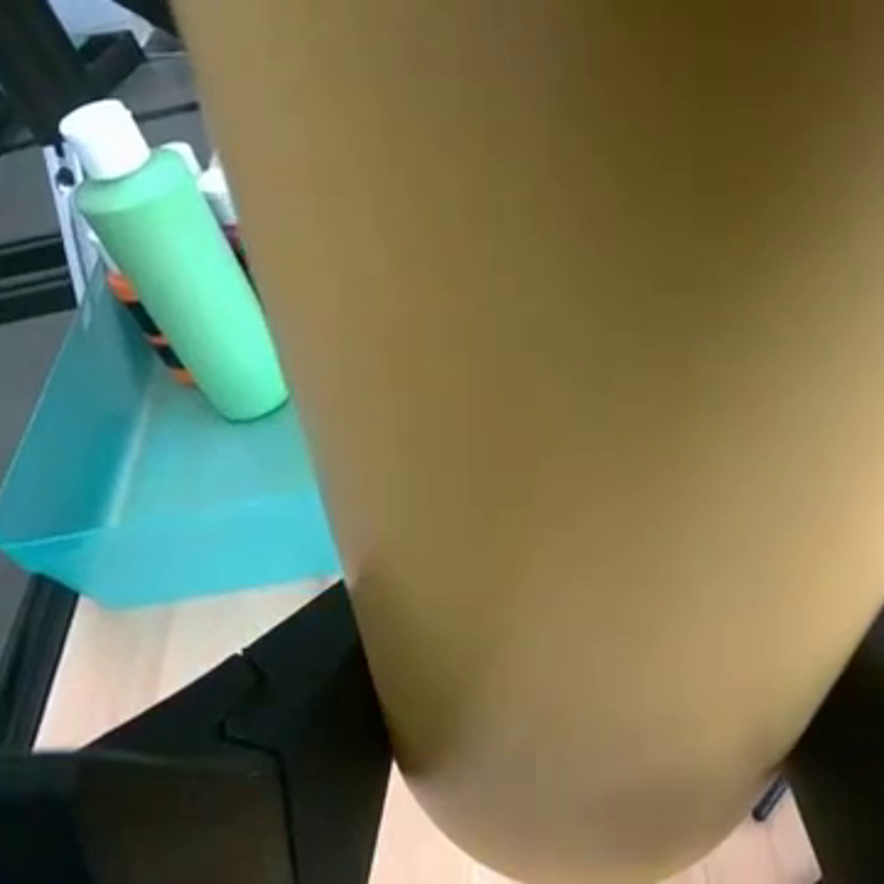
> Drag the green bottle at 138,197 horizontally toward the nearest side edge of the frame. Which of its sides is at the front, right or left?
Left
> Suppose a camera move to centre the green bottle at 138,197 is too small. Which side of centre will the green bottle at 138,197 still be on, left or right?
Left
